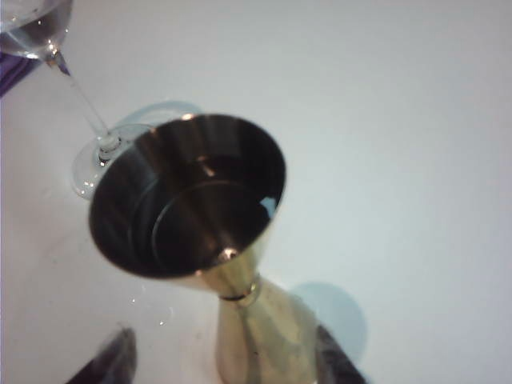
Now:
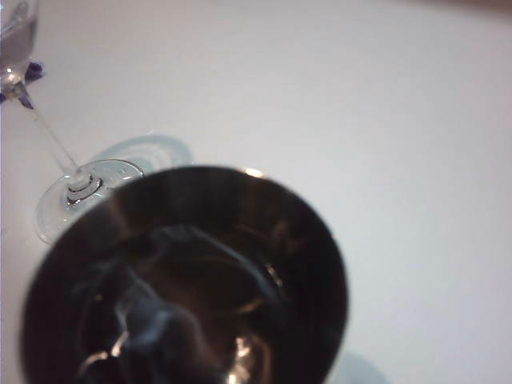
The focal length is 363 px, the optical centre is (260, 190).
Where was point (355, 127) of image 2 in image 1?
[356, 85]
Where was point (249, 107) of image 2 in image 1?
[257, 71]
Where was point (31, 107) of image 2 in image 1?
[68, 74]
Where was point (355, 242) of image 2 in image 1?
[357, 184]
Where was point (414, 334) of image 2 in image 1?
[407, 254]
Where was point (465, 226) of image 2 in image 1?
[454, 166]
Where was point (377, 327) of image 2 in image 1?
[375, 251]
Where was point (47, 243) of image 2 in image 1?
[86, 198]
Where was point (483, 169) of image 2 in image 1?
[473, 116]
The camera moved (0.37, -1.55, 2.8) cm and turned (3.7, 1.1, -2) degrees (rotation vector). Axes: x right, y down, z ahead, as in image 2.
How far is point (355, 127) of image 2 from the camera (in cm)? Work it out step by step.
In image 1: (356, 85)
Lens distortion: small
Corrected for the turn = (356, 85) rotated by (-3.7, -1.1, 2) degrees = (350, 114)
Disparity in y = 114 − 127 = -13 px
Pixels from centre = 114 − 190 = -76 px
Depth = (focal length × move down − pixels from centre × move ahead) ÷ disparity = (363 × (-1.55) − (-76) × 2.8) ÷ (-13) = (-562.65 − (-212.8)) ÷ (-13) = -349.85 ÷ (-13) = 26.9 cm
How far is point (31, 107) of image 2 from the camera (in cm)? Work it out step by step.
In image 1: (68, 74)
Lens distortion: small
Corrected for the turn = (68, 74) rotated by (-3.7, -1.1, 2) degrees = (66, 92)
Disparity in x = 66 − 31 = 35 px
Pixels from centre = 66 − 260 = -194 px
Depth = (focal length × move right − pixels from centre × move ahead) ÷ disparity = (363 × 0.37 − (-194) × 2.8) ÷ 35 = (134.31 − (-543.2)) ÷ 35 = 677.51 ÷ 35 = 19.4 cm
